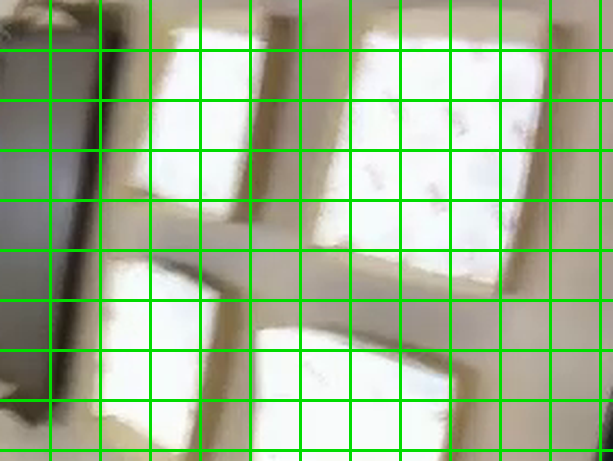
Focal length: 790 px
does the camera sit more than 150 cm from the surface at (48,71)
no
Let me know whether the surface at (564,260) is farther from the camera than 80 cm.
no
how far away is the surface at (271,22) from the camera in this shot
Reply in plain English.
The surface at (271,22) sits about 54.1 cm away.
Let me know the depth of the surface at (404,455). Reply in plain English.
About 42.9 cm.
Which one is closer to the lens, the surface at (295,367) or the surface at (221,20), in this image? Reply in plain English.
Should be the surface at (295,367).
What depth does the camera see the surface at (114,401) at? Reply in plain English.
Depth: 60.1 cm.
